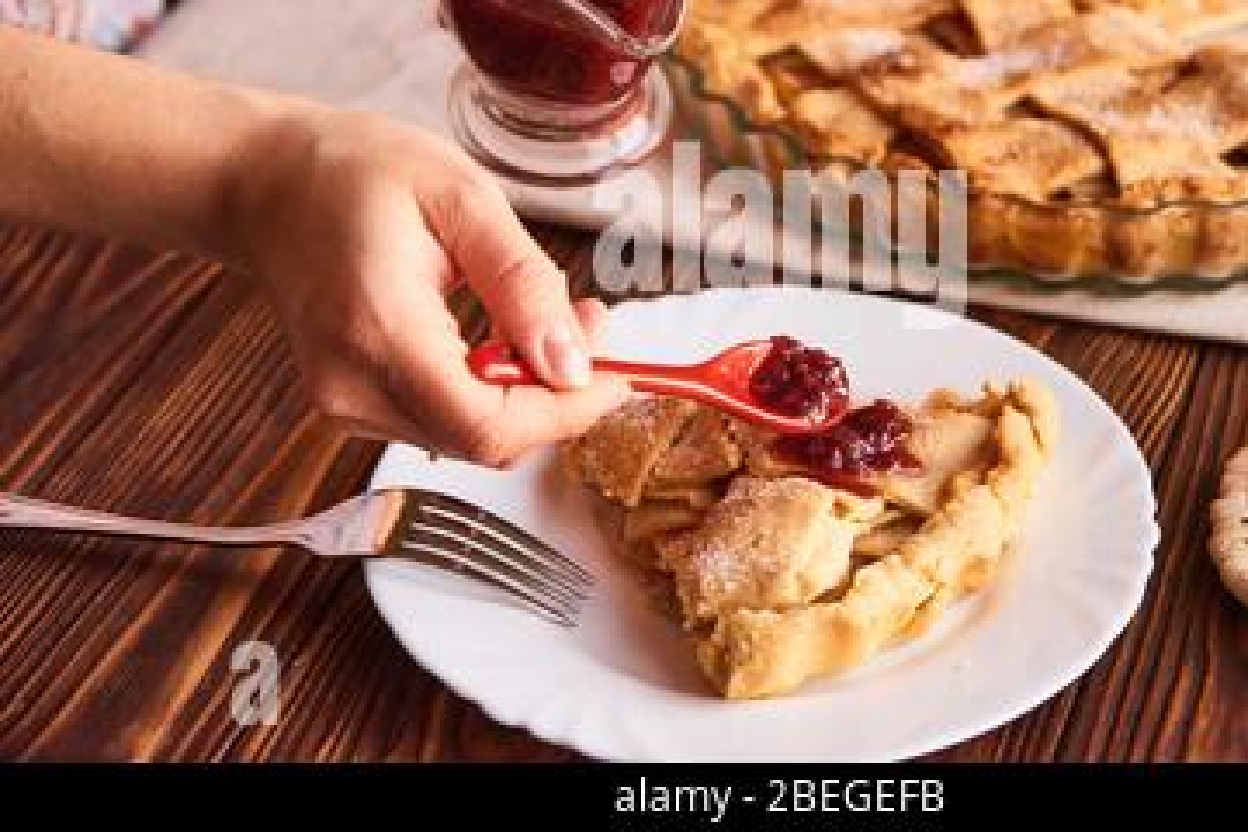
Input: Longest visible extent of the white plate (cm)?
Output: 19.0
Input: Find the distance between the red spoon and the camera. Measure in cm.
Output: 87.0
